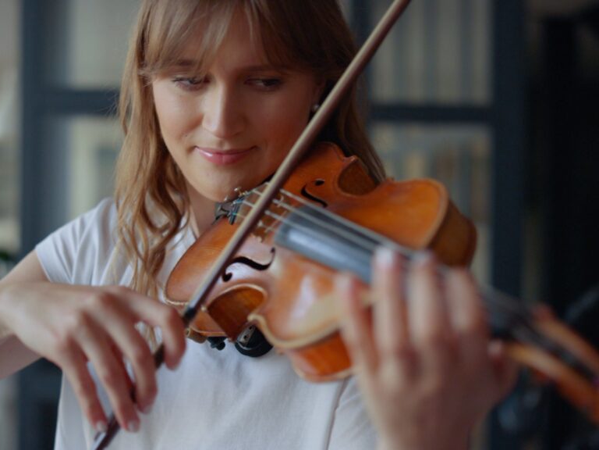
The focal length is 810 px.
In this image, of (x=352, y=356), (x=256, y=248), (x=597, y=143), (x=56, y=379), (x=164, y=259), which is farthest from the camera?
(x=597, y=143)

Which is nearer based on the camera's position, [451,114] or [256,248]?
[256,248]

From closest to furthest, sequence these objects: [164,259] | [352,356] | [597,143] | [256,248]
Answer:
[352,356]
[256,248]
[164,259]
[597,143]

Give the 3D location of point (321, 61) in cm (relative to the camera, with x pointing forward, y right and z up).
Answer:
(92, 3, 19)

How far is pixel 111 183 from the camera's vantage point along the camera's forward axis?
2415 mm

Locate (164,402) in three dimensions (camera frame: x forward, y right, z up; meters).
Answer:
(0.95, -0.16, -0.21)

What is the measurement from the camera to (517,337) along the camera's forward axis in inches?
20.5

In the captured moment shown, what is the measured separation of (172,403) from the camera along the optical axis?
947mm

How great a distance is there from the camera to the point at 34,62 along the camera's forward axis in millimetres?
2387

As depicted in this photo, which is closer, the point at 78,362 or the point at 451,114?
the point at 78,362

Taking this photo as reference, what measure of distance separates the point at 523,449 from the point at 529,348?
2.54 meters

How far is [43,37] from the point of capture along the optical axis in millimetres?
2406

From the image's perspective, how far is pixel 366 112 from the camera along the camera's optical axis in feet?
4.32

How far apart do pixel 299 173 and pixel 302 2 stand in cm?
19

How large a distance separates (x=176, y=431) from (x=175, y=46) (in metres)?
0.43

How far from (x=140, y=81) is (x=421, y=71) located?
1855 millimetres

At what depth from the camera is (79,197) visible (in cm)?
246

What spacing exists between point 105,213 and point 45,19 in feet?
5.02

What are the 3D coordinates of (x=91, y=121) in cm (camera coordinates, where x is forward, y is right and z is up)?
(245, -63, 31)

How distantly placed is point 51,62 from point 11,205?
16.0 ft

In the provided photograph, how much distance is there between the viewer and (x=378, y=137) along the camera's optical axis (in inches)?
90.1

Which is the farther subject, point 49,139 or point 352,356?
point 49,139

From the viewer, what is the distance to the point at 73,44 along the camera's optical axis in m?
2.46
